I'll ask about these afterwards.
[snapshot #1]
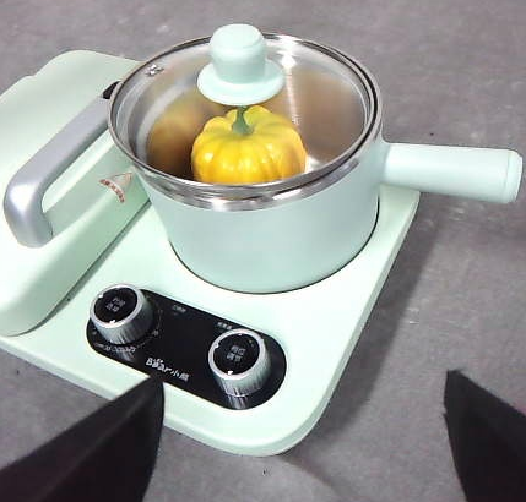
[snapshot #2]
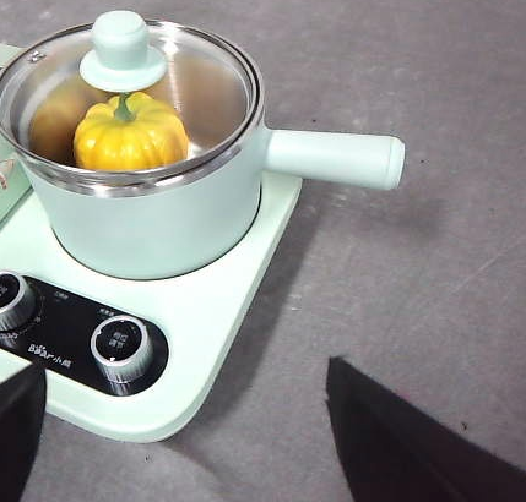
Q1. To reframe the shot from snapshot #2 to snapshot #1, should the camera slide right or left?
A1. Left.

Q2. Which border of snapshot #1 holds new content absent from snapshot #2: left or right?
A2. Left.

